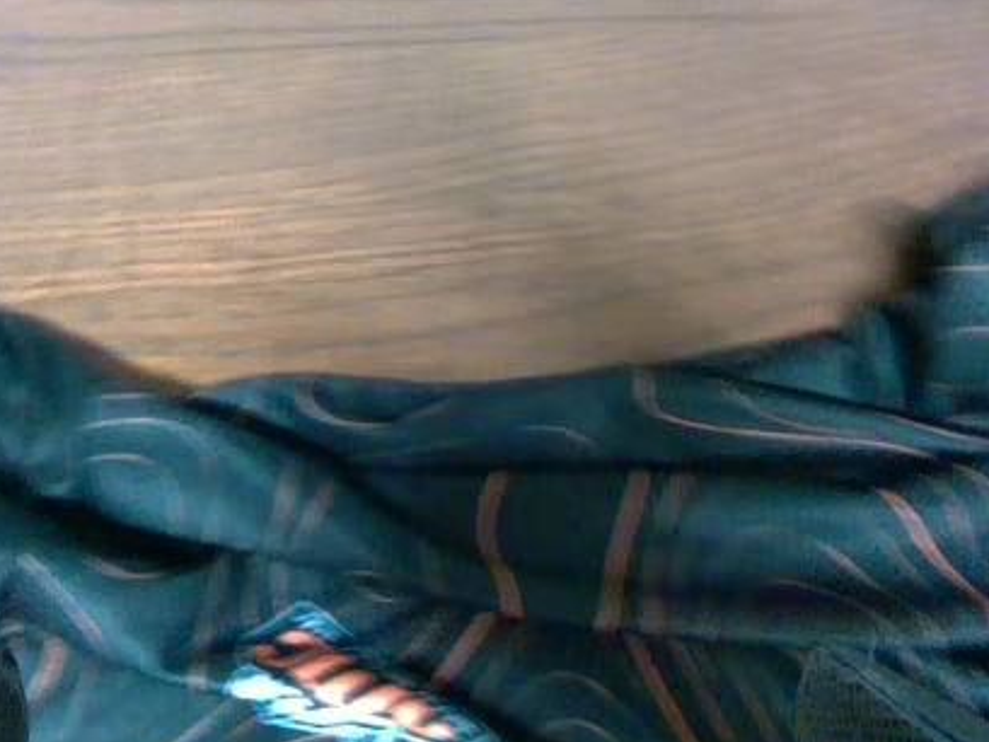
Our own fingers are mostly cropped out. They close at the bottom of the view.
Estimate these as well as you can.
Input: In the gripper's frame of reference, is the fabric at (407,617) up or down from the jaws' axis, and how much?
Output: down 8.4 cm
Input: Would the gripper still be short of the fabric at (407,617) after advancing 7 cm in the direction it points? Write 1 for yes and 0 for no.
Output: 1
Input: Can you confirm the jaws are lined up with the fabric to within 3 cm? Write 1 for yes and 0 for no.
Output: 0
